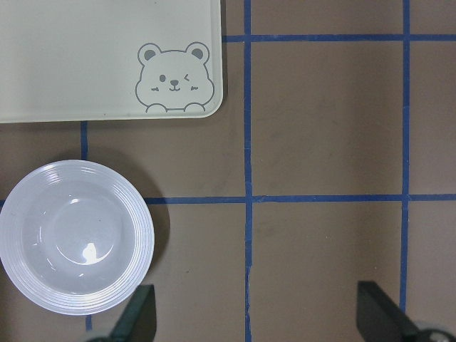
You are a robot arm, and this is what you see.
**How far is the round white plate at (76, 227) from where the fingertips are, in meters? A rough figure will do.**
About 0.41 meters.

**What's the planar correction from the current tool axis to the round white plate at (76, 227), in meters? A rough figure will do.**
0.24 meters to the left, 0.06 meters down.

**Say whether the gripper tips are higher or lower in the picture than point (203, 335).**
Higher.

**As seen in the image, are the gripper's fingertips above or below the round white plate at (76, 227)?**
Below.

